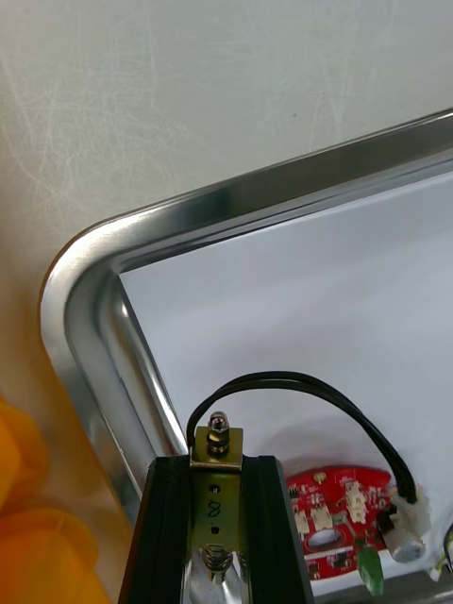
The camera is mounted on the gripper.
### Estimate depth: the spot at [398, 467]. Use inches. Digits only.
7.2

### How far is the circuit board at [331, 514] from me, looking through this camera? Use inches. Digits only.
6.9

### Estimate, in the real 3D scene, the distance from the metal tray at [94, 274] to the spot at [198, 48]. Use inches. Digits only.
3.5

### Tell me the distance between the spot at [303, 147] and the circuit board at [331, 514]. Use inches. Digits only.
6.6

